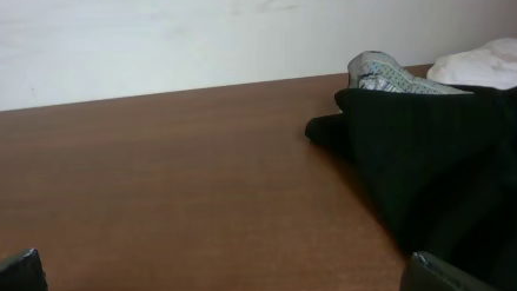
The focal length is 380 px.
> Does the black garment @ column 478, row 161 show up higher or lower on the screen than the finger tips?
higher
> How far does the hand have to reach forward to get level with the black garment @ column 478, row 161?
7.3 in
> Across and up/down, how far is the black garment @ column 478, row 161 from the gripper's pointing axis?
right: 7.7 in / down: 2.9 in
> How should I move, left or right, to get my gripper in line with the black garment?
right
